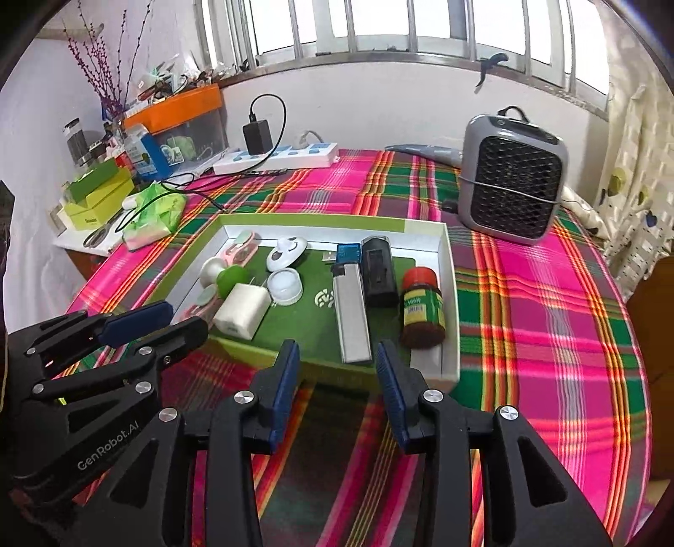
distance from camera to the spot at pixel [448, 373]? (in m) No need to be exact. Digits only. 0.14
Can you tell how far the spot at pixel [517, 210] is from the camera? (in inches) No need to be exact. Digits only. 8
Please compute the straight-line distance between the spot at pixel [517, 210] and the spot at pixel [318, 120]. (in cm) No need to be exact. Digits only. 54
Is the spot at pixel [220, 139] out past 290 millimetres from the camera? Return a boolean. true
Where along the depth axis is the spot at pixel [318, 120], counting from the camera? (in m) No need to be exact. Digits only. 0.56
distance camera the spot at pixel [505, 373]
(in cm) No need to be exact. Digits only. 15
